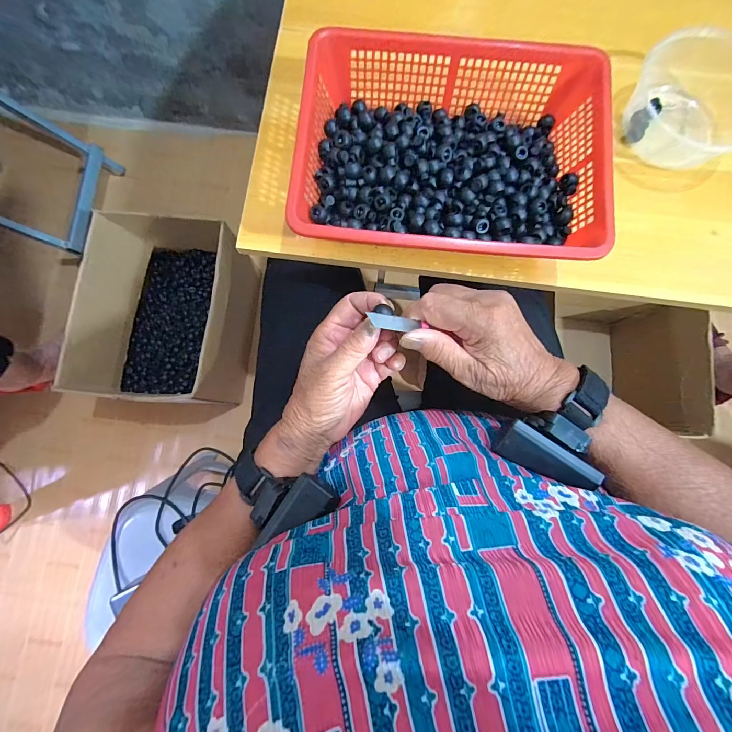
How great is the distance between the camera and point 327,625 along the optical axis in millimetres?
149

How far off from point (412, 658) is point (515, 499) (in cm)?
11.3

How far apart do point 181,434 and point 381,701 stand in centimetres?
87.0

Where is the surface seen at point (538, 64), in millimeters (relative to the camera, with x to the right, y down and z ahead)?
(179, -312, 351)

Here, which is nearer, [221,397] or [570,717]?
[570,717]

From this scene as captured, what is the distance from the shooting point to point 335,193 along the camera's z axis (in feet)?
1.126

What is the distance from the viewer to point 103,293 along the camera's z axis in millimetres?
702

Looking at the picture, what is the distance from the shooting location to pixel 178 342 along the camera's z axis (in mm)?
771

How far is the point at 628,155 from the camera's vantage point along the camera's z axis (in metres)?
0.403

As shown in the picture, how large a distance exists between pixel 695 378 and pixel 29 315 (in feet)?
5.380

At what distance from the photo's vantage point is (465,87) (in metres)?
0.372

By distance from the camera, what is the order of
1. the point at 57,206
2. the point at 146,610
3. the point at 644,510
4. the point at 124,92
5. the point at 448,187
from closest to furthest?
1. the point at 644,510
2. the point at 146,610
3. the point at 448,187
4. the point at 124,92
5. the point at 57,206

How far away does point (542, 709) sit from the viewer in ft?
0.404

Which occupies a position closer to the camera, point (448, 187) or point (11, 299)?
point (448, 187)

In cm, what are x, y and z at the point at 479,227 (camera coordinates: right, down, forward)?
(11.4, -13.9, 34.1)

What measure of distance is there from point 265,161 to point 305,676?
46.4 cm

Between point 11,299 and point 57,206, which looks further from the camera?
point 57,206

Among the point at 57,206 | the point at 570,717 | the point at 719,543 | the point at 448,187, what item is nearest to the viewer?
the point at 570,717

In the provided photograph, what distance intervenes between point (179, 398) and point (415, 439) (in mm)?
535

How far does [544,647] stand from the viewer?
13.0cm

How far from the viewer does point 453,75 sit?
0.366 meters

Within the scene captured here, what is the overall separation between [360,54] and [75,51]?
0.947m

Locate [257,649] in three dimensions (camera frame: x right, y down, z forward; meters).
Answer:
(-0.047, 0.124, 0.149)
